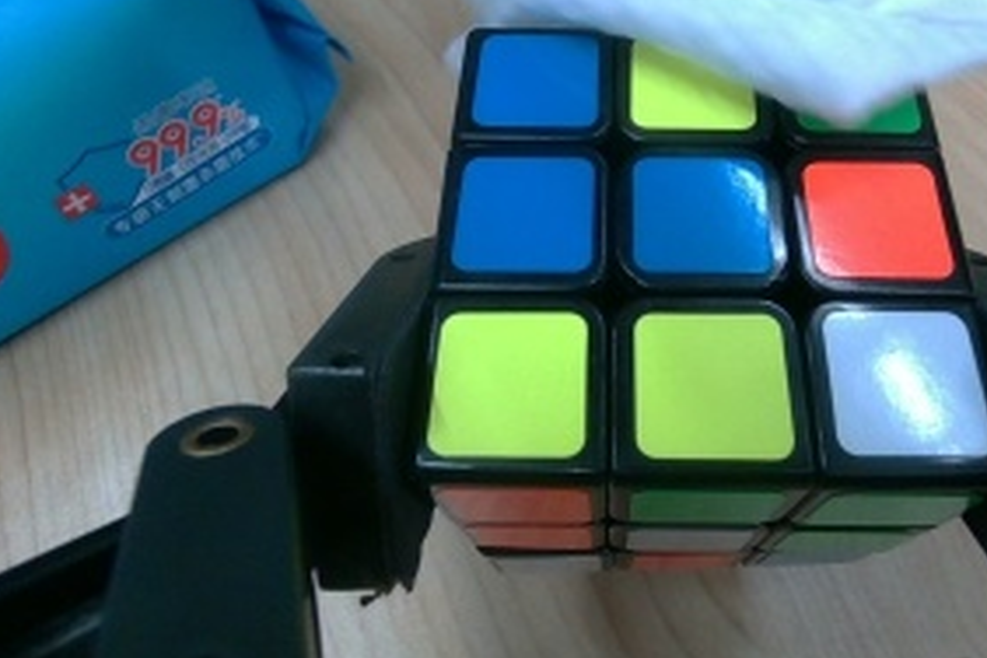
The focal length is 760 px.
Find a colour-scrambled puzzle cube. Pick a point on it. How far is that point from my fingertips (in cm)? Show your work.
Where the fingertips would meet: at (664, 302), depth ~ 11.2 cm
Colour-scrambled puzzle cube: at (712, 407), depth ~ 6.3 cm
Forward = object depth - fingertip depth = 6.3 - 11.2 = -4.9 cm
Right of the fingertips ~ 0.0 cm
Down from the fingertips ~ 0.6 cm
Straight-line distance = sqrt(forward**2 + right**2 + down**2) = sqrt((-4.9)**2 + 0.0**2 + 0.6**2) = 4.9 cm
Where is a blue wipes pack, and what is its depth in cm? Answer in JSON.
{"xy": [103, 82], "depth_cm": 14.0}
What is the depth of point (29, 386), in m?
0.16
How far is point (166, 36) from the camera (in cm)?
14.5
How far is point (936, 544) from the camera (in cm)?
14.9
